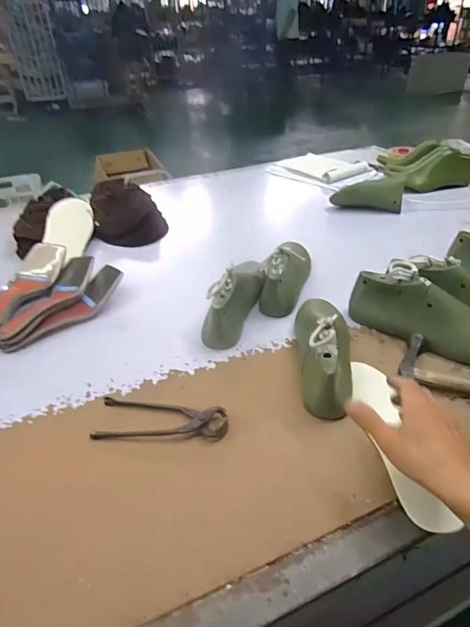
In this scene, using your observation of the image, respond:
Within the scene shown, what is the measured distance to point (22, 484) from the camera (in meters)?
0.458

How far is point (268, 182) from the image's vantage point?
133.9cm

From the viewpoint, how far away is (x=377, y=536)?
1.324 ft

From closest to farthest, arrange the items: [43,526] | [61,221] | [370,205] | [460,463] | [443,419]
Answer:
[460,463]
[443,419]
[43,526]
[61,221]
[370,205]

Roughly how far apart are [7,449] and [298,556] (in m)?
0.360

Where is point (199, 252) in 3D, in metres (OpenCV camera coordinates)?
(-0.089, -0.151, 1.027)

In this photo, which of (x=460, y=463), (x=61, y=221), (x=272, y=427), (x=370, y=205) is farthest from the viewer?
(x=370, y=205)

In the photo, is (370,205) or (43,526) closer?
(43,526)

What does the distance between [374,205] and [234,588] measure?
36.58 inches

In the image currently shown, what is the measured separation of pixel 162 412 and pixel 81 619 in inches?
8.94

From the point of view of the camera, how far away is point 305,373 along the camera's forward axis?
567 millimetres

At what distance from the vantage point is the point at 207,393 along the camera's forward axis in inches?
22.59

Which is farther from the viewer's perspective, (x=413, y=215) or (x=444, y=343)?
(x=413, y=215)

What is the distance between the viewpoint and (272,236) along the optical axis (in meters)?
1.116

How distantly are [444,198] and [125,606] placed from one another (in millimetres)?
1183

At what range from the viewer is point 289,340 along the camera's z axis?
2.160 ft

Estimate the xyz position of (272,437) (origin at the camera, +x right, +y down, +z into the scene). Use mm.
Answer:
(48, 156, 521)

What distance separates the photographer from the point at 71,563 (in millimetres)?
414

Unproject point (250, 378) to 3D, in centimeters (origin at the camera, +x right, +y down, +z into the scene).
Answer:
(2.2, 9.4, 59.4)

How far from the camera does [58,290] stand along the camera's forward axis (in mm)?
779

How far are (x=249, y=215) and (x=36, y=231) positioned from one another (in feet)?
1.854

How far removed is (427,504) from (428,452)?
9.7 cm

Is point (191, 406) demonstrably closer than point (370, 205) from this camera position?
Yes
